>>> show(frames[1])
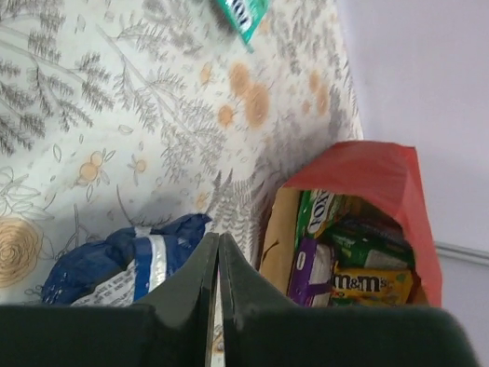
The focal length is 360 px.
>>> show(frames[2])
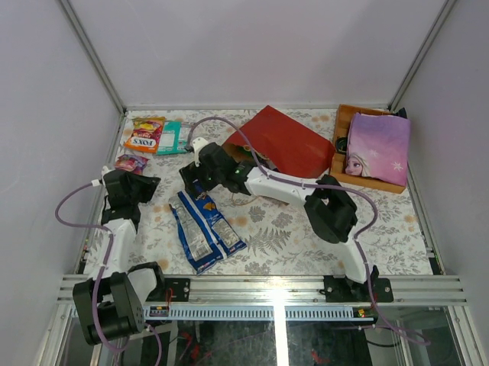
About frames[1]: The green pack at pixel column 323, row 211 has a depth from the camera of 51.3 cm.
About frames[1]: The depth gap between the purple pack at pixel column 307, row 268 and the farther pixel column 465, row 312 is 40.4 cm.
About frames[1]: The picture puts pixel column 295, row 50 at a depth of 42.7 cm.
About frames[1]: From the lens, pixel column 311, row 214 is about 50.3 cm away.
